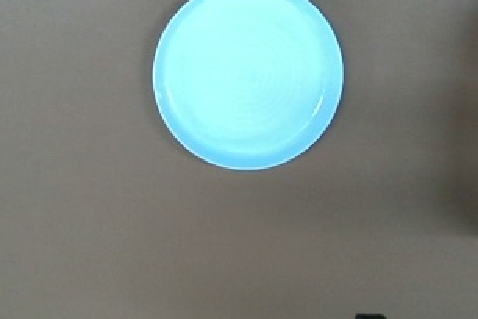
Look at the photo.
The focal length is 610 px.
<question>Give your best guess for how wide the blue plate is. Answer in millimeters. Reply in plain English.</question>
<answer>The real-world width of the blue plate is close to 185 mm.</answer>
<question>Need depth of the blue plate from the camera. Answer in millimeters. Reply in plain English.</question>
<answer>In camera coordinates, the blue plate has a depth of 604 mm.</answer>
